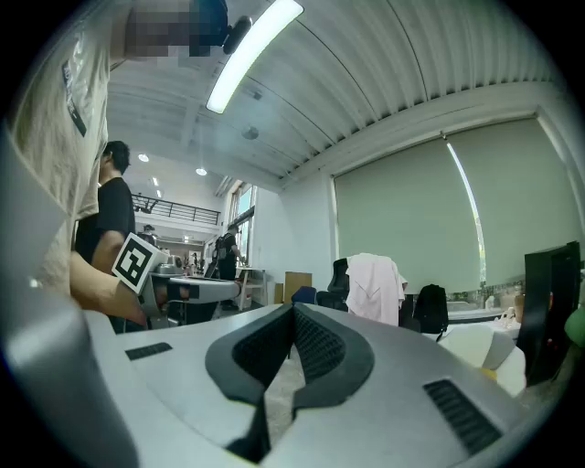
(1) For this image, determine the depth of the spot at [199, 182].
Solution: 5.883 metres
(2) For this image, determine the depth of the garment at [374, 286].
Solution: 0.496 metres
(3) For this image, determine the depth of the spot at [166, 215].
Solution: 5.247 metres
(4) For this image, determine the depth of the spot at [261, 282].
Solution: 2.564 metres
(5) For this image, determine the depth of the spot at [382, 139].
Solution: 1.427 metres
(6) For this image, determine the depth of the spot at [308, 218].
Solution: 2.276 metres
